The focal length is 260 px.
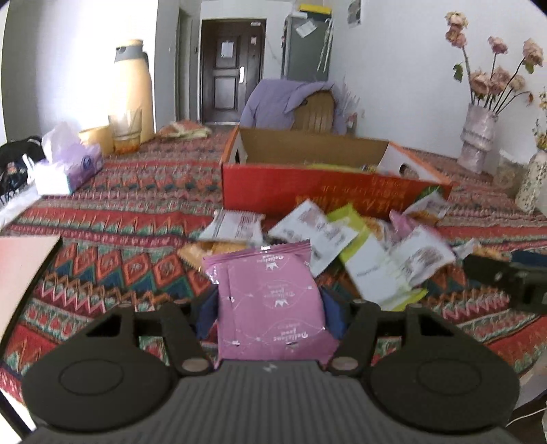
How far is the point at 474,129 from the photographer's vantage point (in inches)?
23.87

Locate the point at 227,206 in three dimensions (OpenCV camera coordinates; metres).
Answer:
(-0.052, -0.026, 0.306)

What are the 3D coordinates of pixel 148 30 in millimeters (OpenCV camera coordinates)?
(-1288, -2069, 1846)

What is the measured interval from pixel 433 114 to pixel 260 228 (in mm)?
1260

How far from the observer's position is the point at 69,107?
82.55 inches

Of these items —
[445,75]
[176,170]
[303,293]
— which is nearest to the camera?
[303,293]

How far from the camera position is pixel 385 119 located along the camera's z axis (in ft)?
4.98

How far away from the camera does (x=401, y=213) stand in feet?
1.05

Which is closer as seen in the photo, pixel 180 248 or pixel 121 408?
pixel 121 408

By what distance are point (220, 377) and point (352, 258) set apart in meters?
0.20

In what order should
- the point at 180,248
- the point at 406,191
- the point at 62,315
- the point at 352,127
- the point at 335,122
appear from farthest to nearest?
the point at 352,127 > the point at 335,122 > the point at 406,191 > the point at 180,248 > the point at 62,315

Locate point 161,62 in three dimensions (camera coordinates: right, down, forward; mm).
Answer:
(-1252, -1892, 2272)

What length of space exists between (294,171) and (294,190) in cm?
2.4

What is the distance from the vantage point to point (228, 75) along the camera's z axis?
4047mm

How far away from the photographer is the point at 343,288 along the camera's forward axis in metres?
0.22

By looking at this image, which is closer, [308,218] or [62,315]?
[62,315]

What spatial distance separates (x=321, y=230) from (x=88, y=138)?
577 millimetres

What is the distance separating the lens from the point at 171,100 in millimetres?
2882

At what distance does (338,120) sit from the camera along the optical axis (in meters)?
1.24

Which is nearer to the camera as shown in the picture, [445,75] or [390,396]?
[390,396]

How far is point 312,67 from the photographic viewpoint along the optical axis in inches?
104.06

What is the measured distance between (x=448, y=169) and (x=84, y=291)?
0.87 m

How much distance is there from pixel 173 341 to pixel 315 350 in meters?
0.07
